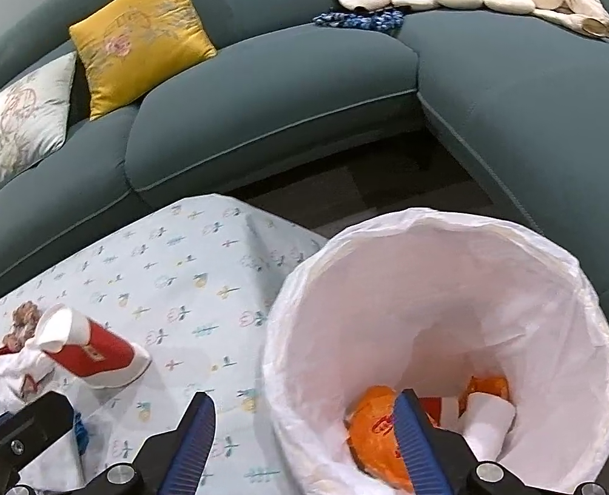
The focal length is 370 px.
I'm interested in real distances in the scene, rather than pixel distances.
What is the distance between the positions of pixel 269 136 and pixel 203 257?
18.92 inches

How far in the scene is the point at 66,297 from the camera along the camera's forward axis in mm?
401

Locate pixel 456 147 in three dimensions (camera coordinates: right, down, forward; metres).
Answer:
(0.288, -0.200, 0.667)

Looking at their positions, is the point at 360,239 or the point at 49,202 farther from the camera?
the point at 49,202

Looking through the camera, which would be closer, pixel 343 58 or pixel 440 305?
pixel 440 305

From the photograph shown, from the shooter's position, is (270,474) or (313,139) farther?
(313,139)

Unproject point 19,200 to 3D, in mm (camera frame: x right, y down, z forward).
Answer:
(-782, -166, 817)

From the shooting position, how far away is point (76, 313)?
0.837 feet

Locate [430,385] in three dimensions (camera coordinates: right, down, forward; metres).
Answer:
(0.154, 0.162, 0.413)

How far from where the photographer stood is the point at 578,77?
0.514 metres

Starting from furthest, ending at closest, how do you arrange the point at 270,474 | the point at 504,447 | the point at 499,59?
1. the point at 499,59
2. the point at 504,447
3. the point at 270,474

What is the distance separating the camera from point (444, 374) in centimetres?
40.6

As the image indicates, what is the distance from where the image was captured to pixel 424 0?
89.9 centimetres

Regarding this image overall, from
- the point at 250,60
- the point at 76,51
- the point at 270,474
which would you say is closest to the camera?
the point at 270,474

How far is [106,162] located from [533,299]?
2.848 ft

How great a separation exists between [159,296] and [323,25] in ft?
2.990

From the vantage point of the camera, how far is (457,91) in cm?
62.3

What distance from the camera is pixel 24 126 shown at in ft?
2.914

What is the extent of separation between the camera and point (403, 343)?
402 millimetres

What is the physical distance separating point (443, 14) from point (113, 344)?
1.061 meters

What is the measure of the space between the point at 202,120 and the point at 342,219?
44.1 cm

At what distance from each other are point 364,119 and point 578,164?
490mm

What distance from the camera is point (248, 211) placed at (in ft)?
1.389
